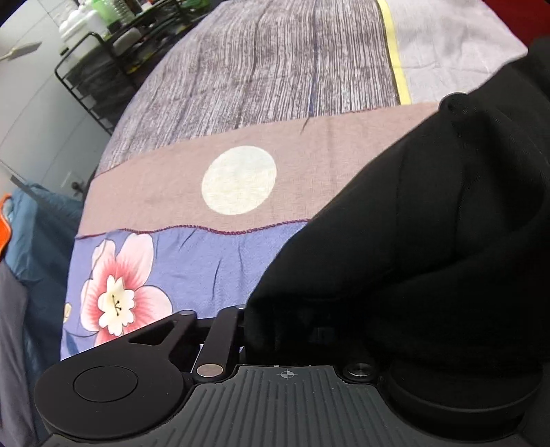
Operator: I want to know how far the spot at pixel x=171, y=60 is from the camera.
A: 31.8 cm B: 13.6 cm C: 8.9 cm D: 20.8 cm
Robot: A
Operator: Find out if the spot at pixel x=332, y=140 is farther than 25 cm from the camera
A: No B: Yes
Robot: A
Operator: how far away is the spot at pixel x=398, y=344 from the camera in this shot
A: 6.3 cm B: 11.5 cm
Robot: A
